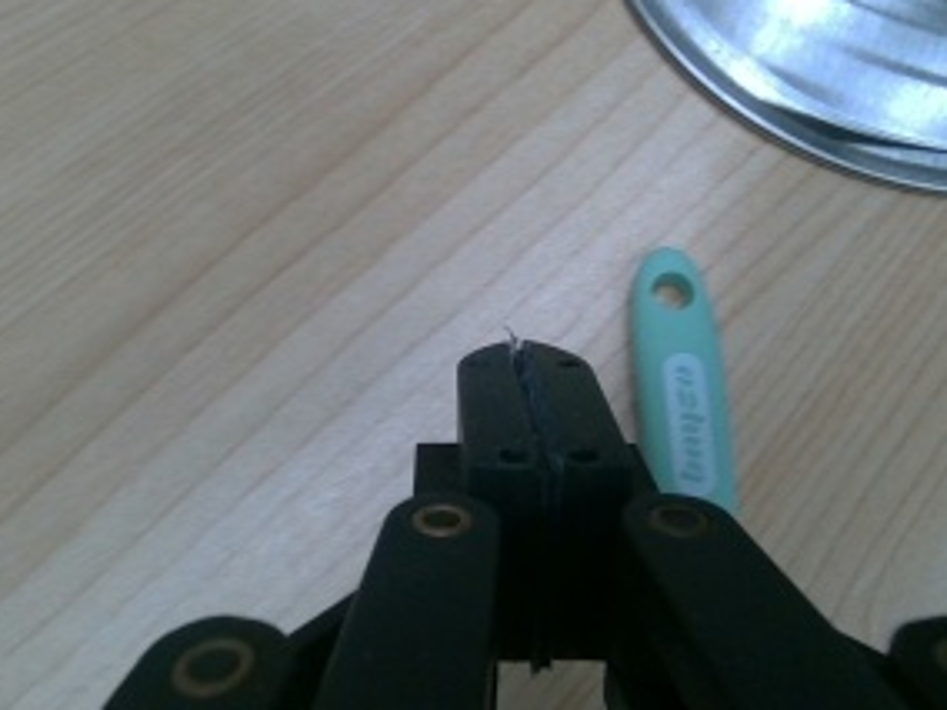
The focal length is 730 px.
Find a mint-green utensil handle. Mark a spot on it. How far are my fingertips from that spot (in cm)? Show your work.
Where the fingertips would meet: pixel (505, 411), depth: about 11.4 cm
Mint-green utensil handle: pixel (685, 401), depth: about 12.6 cm
Forward = object depth - fingertip depth = 12.6 - 11.4 = 1.2 cm
Right of the fingertips: about 3.2 cm
Down from the fingertips: about -0.1 cm
Distance = sqrt(forward^2 + right^2 + down^2) = sqrt(1.2^2 + 3.2^2 + (-0.1)^2) = 3.4 cm
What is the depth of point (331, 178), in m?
0.145
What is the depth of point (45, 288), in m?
0.141
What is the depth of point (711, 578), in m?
0.064
